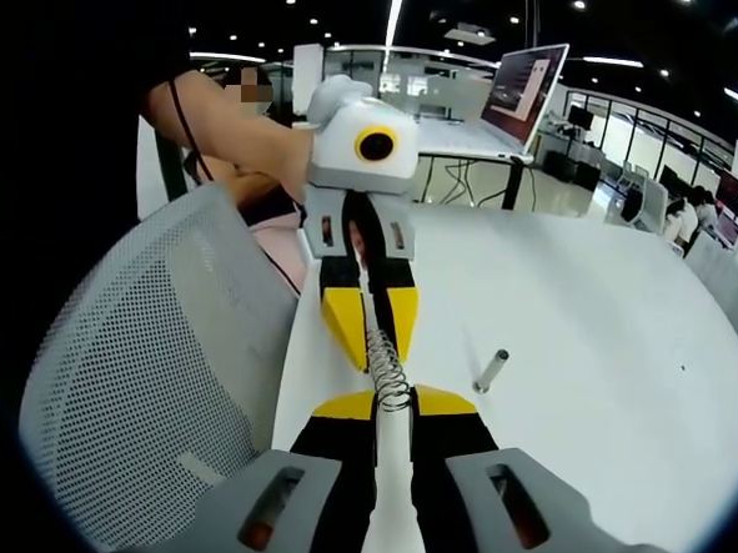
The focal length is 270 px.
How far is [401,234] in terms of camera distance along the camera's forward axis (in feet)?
0.621

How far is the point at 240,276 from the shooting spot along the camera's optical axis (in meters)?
0.242

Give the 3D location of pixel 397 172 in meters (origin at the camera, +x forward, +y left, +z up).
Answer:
(0.177, -0.020, 0.074)

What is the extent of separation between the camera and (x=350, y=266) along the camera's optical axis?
0.166m

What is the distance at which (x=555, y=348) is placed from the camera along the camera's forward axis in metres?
0.251

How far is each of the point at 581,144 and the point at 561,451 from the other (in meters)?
5.619

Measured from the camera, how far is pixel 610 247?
1.477 ft

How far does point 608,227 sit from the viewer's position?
1.779 feet

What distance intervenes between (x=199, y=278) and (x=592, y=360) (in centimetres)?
43.7

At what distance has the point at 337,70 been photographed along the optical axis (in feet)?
13.340

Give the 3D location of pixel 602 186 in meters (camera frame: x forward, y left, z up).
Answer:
(3.463, -4.573, 1.800)

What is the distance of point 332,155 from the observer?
0.161 m

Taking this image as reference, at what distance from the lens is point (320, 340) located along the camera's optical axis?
271 millimetres

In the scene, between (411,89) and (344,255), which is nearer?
(344,255)

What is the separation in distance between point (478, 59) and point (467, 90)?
836 millimetres

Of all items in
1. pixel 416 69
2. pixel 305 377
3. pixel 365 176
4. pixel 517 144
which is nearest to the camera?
pixel 365 176

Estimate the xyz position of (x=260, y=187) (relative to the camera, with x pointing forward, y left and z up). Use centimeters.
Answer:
(79.0, 36.2, 29.1)

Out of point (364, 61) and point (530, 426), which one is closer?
point (530, 426)

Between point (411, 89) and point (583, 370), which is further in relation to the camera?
point (411, 89)

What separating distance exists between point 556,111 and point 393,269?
609.7cm

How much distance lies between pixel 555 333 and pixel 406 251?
0.241 metres

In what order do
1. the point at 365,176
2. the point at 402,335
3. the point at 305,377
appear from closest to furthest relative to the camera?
the point at 402,335, the point at 365,176, the point at 305,377

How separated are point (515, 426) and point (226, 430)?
0.835ft
